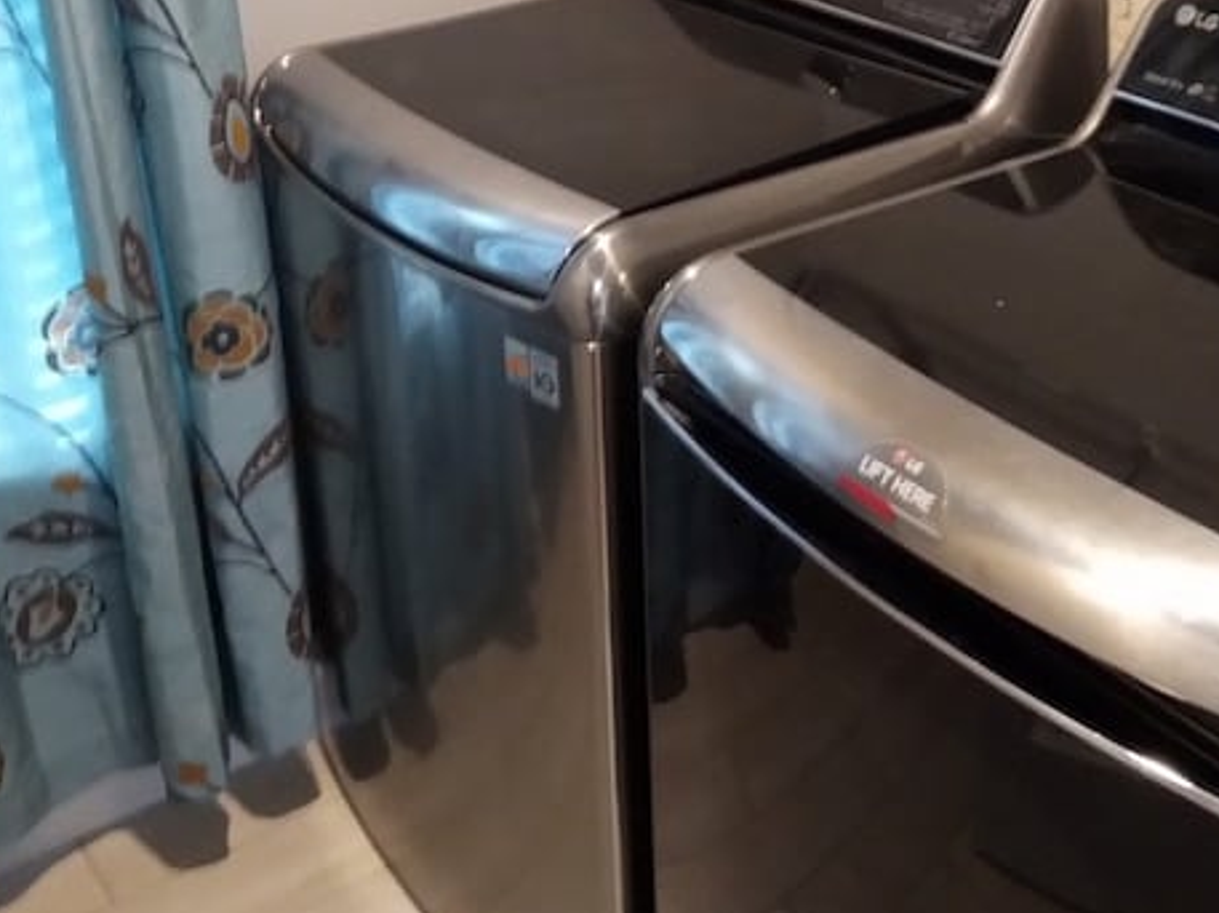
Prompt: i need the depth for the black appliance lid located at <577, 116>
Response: approx. 210.9 cm

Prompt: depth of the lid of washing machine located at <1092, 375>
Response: approx. 163.6 cm

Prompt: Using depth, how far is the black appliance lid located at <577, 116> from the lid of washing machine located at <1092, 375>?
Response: approx. 67.0 cm

